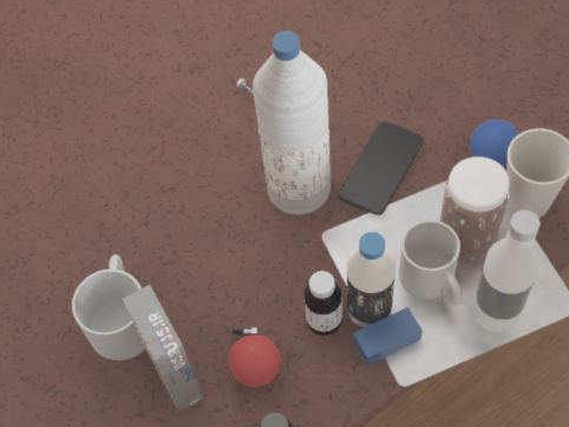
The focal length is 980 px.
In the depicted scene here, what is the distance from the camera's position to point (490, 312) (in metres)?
1.206

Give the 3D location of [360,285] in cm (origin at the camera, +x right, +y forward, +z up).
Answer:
(9.0, 115.7, -8.5)

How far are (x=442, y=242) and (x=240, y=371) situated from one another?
1.022 feet

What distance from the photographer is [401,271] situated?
126.2 centimetres

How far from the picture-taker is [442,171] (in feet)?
4.500

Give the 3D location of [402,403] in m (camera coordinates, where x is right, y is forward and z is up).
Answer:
(0.237, 1.962, -0.382)

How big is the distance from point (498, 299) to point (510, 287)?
0.038m

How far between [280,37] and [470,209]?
0.309 m

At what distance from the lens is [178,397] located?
1184 millimetres

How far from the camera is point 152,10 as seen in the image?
155.2 centimetres

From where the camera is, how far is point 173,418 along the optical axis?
1215 millimetres

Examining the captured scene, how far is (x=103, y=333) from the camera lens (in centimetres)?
118.5

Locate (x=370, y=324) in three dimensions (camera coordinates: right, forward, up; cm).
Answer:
(11.0, 124.9, -14.1)

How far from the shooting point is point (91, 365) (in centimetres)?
125.7

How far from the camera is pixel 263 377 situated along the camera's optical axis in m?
1.192

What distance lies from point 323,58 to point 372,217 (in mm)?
283
